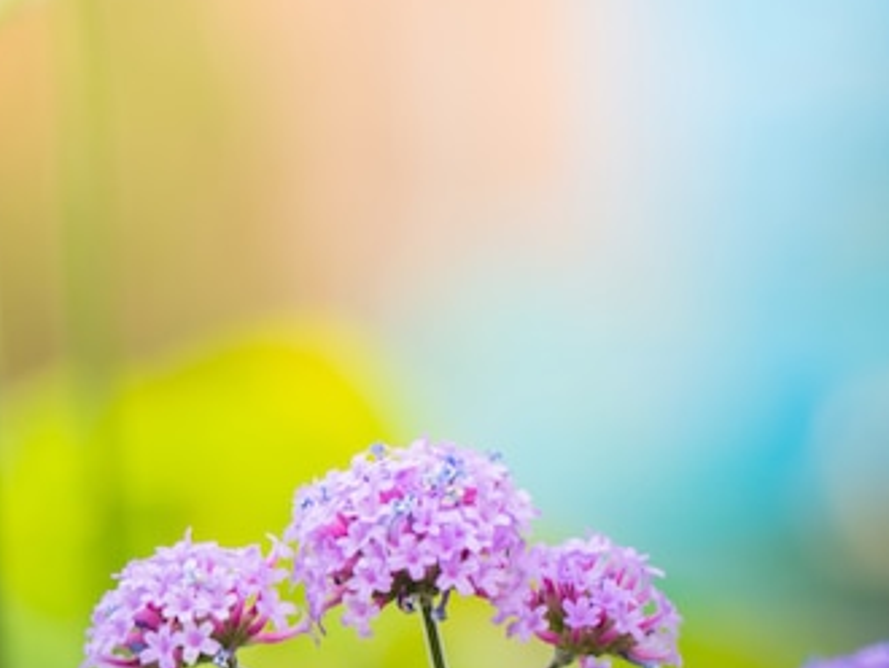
Question: Determine the length of the pink flower cluster seen at x=408, y=564.
Answer: 5.2 centimetres

Question: What is the depth value of the pink flower cluster seen at x=408, y=564?
Answer: 26.5 centimetres

